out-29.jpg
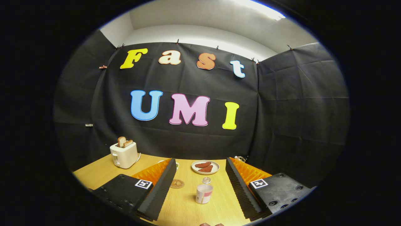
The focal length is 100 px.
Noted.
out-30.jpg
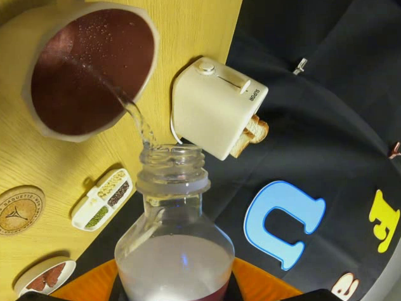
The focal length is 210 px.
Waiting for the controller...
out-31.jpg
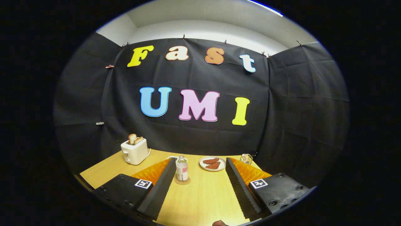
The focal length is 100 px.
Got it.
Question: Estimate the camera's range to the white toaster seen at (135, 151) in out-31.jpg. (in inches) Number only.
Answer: 19.8

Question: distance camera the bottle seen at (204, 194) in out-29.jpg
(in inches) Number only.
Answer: 9.9

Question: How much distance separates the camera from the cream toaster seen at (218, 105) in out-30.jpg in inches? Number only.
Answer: 14.0

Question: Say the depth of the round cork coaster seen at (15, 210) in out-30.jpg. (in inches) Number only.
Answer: 6.2

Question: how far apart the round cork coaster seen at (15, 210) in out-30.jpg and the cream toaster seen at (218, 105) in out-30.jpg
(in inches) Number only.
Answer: 13.9

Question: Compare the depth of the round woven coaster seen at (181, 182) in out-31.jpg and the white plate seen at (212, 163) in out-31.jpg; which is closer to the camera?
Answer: round woven coaster

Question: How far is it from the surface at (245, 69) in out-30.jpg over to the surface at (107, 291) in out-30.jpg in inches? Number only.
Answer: 38.7

